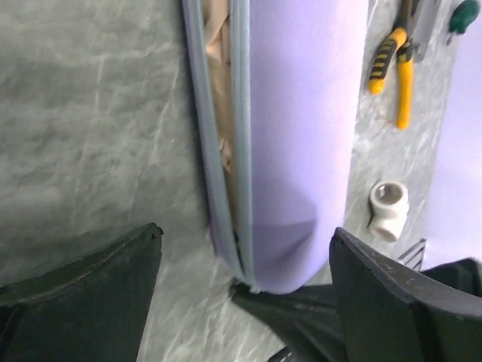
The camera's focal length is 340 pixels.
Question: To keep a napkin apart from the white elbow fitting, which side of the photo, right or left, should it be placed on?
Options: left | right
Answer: left

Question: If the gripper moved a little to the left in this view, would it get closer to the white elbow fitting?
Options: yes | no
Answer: no

